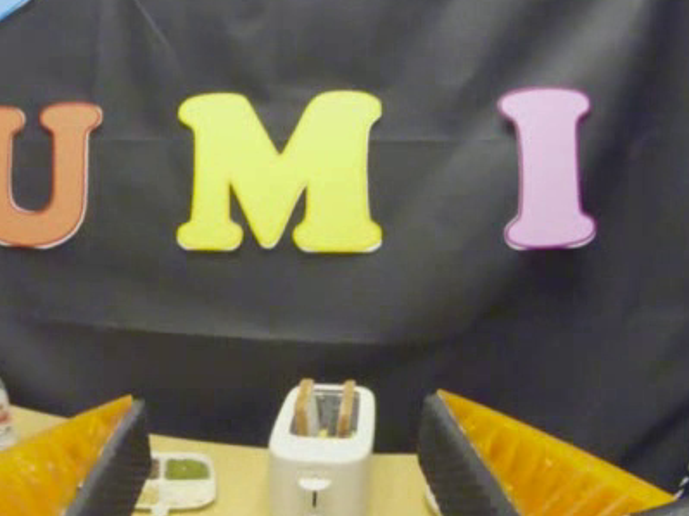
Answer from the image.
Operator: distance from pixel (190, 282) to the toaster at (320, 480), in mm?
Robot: I'd say 493 millimetres.
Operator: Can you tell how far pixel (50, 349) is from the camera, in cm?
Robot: That's 96.0 centimetres.
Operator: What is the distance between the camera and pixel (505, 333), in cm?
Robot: Around 95.1 centimetres.
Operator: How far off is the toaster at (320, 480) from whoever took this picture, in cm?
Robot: Looks like 61.2 centimetres.
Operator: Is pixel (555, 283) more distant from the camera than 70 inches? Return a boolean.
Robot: false
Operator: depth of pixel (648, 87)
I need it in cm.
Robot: It's roughly 88.4 centimetres from the lens.
